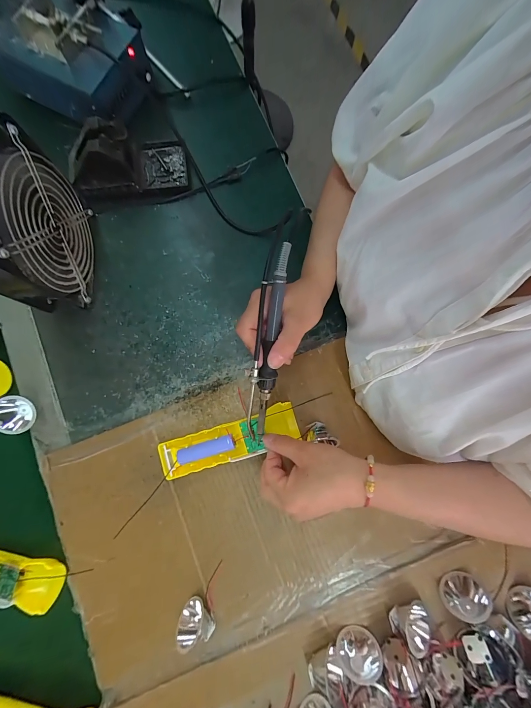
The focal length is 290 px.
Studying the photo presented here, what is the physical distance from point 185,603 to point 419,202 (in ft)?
1.465

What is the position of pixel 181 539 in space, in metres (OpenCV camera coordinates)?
(-0.097, 0.213, 0.333)

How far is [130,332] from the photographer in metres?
0.371

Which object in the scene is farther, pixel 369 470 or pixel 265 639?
pixel 265 639

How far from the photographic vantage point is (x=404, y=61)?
21.5 centimetres

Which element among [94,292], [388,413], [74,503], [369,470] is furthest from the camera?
[94,292]

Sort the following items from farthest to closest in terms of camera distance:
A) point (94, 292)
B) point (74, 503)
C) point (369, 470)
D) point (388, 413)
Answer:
point (94, 292) → point (74, 503) → point (388, 413) → point (369, 470)

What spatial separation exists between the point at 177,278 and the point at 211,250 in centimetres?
6.0

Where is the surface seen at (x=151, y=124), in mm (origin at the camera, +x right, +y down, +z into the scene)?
(-163, -330, 417)

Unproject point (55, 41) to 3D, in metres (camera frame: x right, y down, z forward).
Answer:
(-0.202, -0.301, 0.279)

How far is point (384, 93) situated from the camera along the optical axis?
24.1 cm

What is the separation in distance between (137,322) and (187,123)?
295 mm

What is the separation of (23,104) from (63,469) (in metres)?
0.441

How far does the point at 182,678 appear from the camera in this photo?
11.91 inches

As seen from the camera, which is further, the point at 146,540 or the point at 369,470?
the point at 146,540

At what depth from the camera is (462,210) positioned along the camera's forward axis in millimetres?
192

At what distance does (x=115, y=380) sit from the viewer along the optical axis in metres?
0.362

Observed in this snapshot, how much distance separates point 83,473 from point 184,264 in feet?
0.925

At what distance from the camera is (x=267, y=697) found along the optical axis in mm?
300

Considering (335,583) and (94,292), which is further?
(94,292)

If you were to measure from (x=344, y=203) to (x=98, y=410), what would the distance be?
38.0cm

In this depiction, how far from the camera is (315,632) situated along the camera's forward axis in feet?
1.018

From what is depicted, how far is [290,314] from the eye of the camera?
0.968 ft
